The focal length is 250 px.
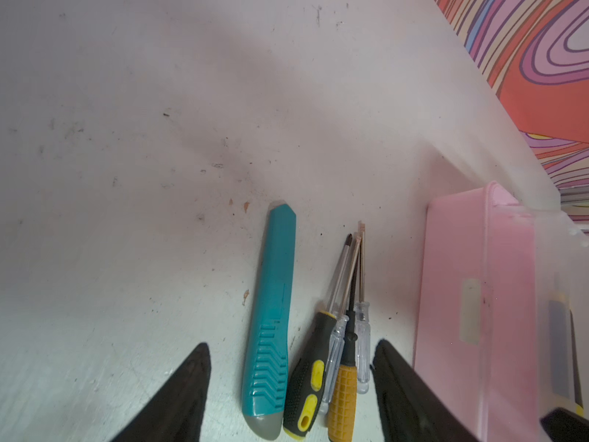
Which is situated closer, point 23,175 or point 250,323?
point 23,175

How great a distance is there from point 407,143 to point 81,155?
1.059ft

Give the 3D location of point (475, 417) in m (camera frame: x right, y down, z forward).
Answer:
(0.159, 0.162, 0.222)

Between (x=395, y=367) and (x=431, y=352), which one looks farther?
(x=431, y=352)

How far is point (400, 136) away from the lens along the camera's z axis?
0.307 m

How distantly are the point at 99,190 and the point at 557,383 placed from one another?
0.409 metres

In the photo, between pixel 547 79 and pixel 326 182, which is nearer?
pixel 326 182

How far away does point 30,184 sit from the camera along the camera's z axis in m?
0.128

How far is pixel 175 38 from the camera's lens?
0.172m

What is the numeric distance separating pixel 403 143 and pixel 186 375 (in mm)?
318

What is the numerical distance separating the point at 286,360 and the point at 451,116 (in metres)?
0.399

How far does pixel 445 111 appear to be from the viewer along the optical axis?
0.375m

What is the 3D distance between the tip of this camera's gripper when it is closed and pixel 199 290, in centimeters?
9.8

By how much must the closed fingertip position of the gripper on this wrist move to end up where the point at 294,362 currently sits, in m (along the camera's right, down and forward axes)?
(0.002, 0.059, 0.111)

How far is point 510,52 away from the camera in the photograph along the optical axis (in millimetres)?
452

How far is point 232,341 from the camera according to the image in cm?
17.9

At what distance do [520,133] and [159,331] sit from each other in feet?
2.416

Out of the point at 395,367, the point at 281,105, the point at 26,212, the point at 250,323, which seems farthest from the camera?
the point at 281,105

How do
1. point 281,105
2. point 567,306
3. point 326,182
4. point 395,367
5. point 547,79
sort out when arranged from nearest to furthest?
point 395,367, point 281,105, point 326,182, point 567,306, point 547,79

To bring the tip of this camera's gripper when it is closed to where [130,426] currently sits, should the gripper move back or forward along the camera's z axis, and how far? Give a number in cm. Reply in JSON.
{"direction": "back", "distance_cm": 3.6}

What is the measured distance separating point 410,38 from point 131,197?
0.389 meters

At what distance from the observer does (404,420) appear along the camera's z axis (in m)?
0.074

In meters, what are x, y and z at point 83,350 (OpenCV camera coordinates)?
(-0.117, 0.067, 0.135)

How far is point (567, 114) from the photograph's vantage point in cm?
52.1

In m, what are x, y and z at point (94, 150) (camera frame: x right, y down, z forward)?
(-0.119, -0.039, 0.143)

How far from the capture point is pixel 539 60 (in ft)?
1.475

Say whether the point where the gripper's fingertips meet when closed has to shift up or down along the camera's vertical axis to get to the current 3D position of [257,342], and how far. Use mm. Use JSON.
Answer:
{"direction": "down", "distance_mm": 31}
